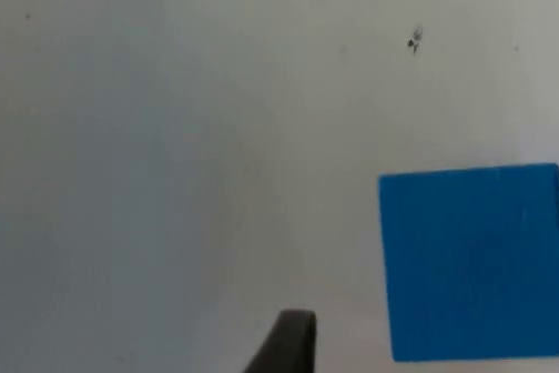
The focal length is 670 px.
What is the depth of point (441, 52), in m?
0.234
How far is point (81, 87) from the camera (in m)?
0.252
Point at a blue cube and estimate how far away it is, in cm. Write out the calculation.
Position in the image: (474, 238)
Opposite edges: (470, 170), (483, 358)
Size in the image = √((483 - 470)² + (358 - 170)²) = 188 px
Real size ≈ 5.0 cm
Distance = focal length × real size / size in the image = 670 × 5.0 / 188 = 17.8 cm
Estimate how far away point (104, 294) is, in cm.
24.8
